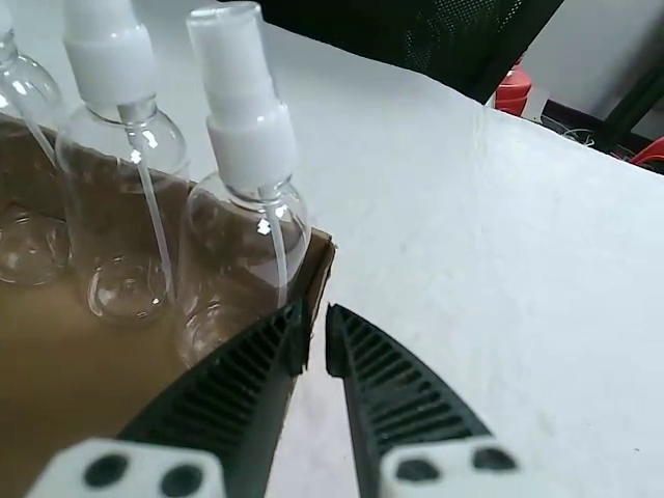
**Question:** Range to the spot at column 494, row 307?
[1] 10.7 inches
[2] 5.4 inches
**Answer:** 1

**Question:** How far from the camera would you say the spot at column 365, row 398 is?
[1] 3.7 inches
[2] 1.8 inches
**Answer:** 1

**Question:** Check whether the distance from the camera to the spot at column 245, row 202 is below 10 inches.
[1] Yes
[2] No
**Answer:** 1

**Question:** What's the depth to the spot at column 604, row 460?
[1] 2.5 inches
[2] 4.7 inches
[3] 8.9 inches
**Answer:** 3

